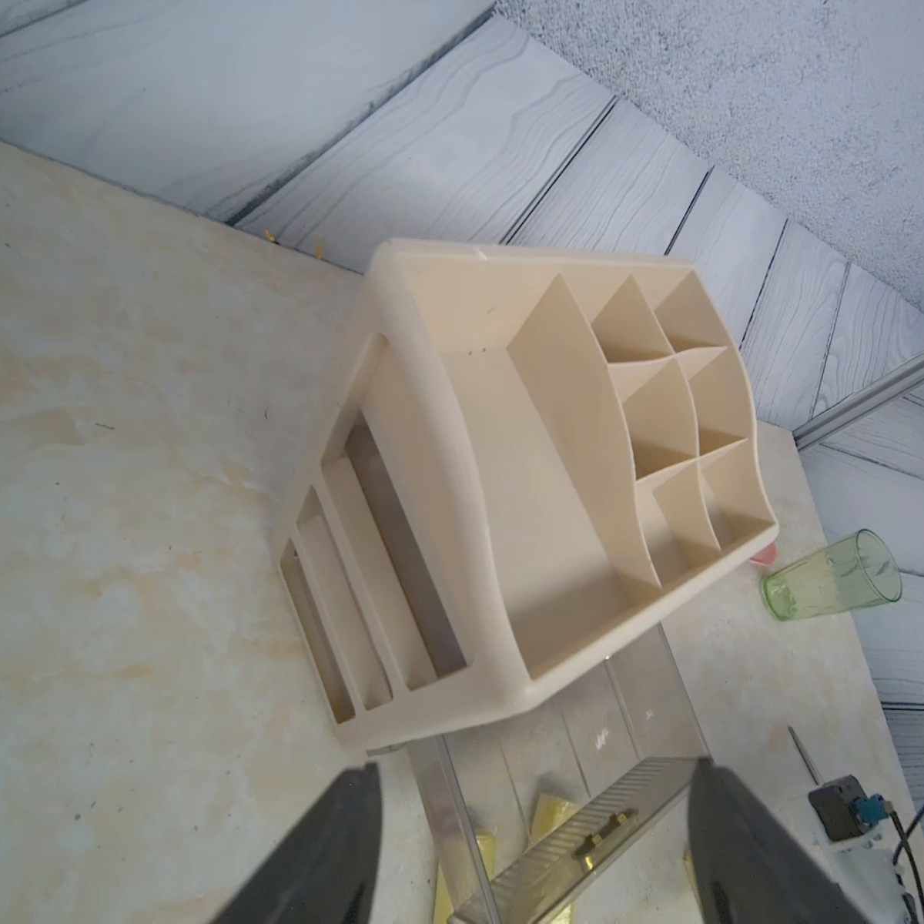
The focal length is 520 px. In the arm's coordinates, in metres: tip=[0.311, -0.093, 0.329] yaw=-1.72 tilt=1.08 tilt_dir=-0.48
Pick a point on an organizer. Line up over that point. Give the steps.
Organizer: at (547, 481)
Spot straight below the gripper: (264, 801)
Gap right in the picture ≈ 0.066 m
Gap up in the picture ≈ 0.122 m
Picture right, in the arm's axes = (cos(yaw), sin(yaw)) = (cos(-1.72), sin(-1.72)) = (-0.149, -0.989)
Picture up, in the arm's axes = (-sin(yaw), cos(yaw)) = (0.989, -0.149)
Move = gap right × picture right + gap up × picture up = 0.066 × (-0.149, -0.989) + 0.122 × (0.989, -0.149) = (0.111, -0.083) m
New position = tip + move = (0.311, -0.093) + (0.111, -0.083) = (0.422, -0.176) m
Distance to move = √(0.111² + (-0.083)²) = 0.139 m
Already lined up (within 0.02 m)? 0.139 ≥ 0.02, so no
